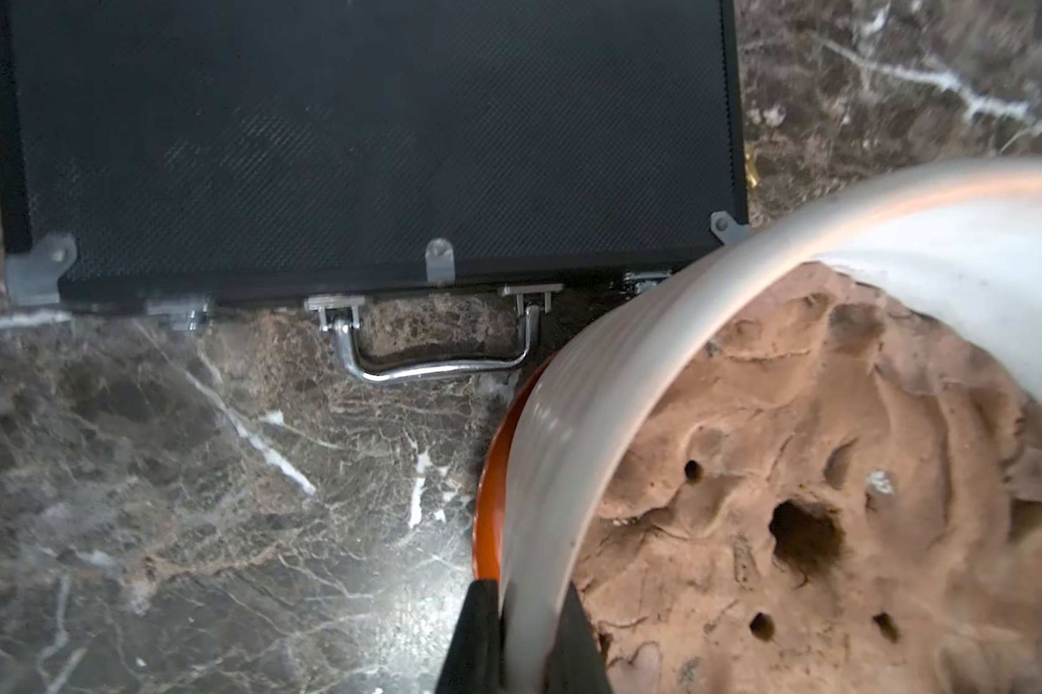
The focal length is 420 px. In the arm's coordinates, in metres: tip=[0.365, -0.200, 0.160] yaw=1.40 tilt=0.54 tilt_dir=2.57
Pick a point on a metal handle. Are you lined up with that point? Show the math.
Metal handle: pixel (431, 369)
Where the gripper would land: (523, 597)
Offset right in the picture ≈ -0.019 m
Offset up in the picture ≈ 0.050 m
Picture right, in the arm's axes = (cos(yaw), sin(yaw)) = (cos(1.40), sin(1.40)) = (0.170, 0.985)
Picture up, in the arm's axes = (-sin(yaw), cos(yaw)) = (-0.985, 0.170)
Move = offset right · picture right + offset up · picture up = -0.019 · (0.170, 0.985) + 0.050 · (-0.985, 0.170) = (-0.052, -0.010) m
Goal = tip + move = (0.365, -0.200) + (-0.052, -0.010) = (0.313, -0.210) m
Length of the move = √((-0.052)² + (-0.010)²) = 0.053 m
Lined up (within 0.02 m)? 0.053 ≥ 0.02, so no
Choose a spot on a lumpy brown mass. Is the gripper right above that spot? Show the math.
Lumpy brown mass: pixel (848, 533)
Where the gripper would land: (523, 597)
Offset right in the picture ≈ 0.100 m
Offset up in the picture ≈ 0.003 m
Picture right, in the arm's axes = (cos(yaw), sin(yaw)) = (cos(1.40), sin(1.40)) = (0.170, 0.985)
Picture up, in the arm's axes = (-sin(yaw), cos(yaw)) = (-0.985, 0.170)
Move = offset right · picture right + offset up · picture up = 0.100 · (0.170, 0.985) + 0.003 · (-0.985, 0.170) = (0.014, 0.099) m
Goal = tip + move = (0.365, -0.200) + (0.014, 0.099) = (0.379, -0.101) m
Length of the move = √(0.014² + 0.099²) = 0.100 m
Lined up (within 0.02 m)? 0.100 ≥ 0.02, so no
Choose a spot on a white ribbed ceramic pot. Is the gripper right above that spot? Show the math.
White ribbed ceramic pot: pixel (997, 244)
Where the gripper would land: (523, 597)
Offset right in the picture ≈ 0.100 m
Offset up in the picture ≈ 0.073 m
Picture right, in the arm's axes = (cos(yaw), sin(yaw)) = (cos(1.40), sin(1.40)) = (0.170, 0.985)
Picture up, in the arm's axes = (-sin(yaw), cos(yaw)) = (-0.985, 0.170)
Move = offset right · picture right + offset up · picture up = 0.100 · (0.170, 0.985) + 0.073 · (-0.985, 0.170) = (-0.055, 0.111) m
Goal = tip + move = (0.365, -0.200) + (-0.055, 0.111) = (0.310, -0.089) m
Length of the move = √((-0.055)² + 0.111²) = 0.124 m
Lined up (within 0.02 m)? 0.124 ≥ 0.02, so no
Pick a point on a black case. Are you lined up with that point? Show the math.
Black case: pixel (244, 148)
Where the gripper would land: (523, 597)
Offset right in the picture ≈ -0.089 m
Offset up in the picture ≈ 0.128 m
Picture right, in the arm's axes = (cos(yaw), sin(yaw)) = (cos(1.40), sin(1.40)) = (0.170, 0.985)
Picture up, in the arm's axes = (-sin(yaw), cos(yaw)) = (-0.985, 0.170)
Move = offset right · picture right + offset up · picture up = -0.089 · (0.170, 0.985) + 0.128 · (-0.985, 0.170) = (-0.141, -0.066) m
Goal = tip + move = (0.365, -0.200) + (-0.141, -0.066) = (0.224, -0.266) m
Length of the move = √((-0.141)² + (-0.066)²) = 0.156 m
Lined up (within 0.02 m)? 0.156 ≥ 0.02, so no
